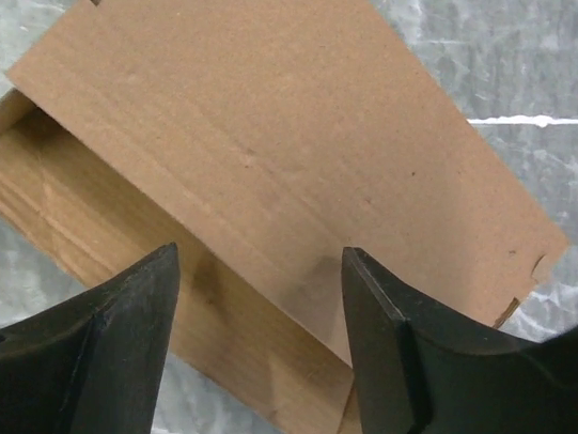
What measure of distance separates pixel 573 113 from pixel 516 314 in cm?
10.7

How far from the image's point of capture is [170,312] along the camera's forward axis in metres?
0.137

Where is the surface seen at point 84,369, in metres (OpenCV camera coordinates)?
(-0.034, 0.025, 0.077)

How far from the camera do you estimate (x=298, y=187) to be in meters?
0.147

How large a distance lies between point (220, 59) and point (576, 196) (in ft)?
0.679

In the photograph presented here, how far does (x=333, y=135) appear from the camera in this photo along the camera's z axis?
14.7 cm

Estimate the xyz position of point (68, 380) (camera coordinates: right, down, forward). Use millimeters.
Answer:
(-34, 25, 72)

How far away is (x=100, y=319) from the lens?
0.283 feet

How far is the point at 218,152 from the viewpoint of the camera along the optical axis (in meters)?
0.138

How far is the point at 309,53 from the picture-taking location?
13.9cm

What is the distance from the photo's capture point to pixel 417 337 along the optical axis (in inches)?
2.94

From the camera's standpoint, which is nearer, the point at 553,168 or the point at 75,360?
the point at 75,360

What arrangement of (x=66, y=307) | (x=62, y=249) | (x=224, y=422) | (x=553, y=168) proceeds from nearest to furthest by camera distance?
(x=66, y=307) < (x=62, y=249) < (x=224, y=422) < (x=553, y=168)

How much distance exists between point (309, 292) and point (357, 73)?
0.238 feet

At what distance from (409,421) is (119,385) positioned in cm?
5.7

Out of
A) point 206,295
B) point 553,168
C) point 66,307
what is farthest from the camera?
point 553,168

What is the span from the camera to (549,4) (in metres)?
0.218

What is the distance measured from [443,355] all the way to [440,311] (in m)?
0.032

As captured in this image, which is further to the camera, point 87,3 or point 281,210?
point 281,210

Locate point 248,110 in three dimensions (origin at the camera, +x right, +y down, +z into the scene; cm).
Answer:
(-1.2, -3.2, 13.8)

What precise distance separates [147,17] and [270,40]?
3.5 cm

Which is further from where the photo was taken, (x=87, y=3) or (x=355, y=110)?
(x=355, y=110)

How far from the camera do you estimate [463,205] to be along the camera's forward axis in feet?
0.543
